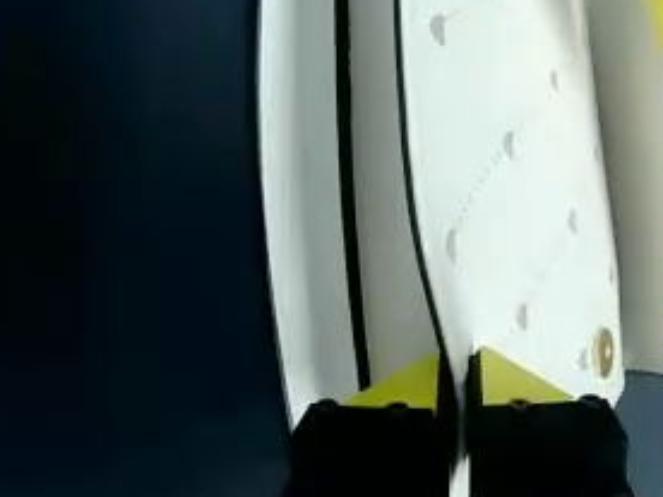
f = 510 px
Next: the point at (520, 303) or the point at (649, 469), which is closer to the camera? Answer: the point at (520, 303)
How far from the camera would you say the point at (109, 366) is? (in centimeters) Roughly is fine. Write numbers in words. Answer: twelve centimetres
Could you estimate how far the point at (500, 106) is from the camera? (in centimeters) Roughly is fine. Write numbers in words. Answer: twelve centimetres
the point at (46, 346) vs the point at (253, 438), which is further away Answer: the point at (253, 438)
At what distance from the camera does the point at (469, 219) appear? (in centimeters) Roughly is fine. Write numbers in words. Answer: eleven centimetres
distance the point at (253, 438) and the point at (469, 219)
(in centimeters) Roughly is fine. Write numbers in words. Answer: nine centimetres
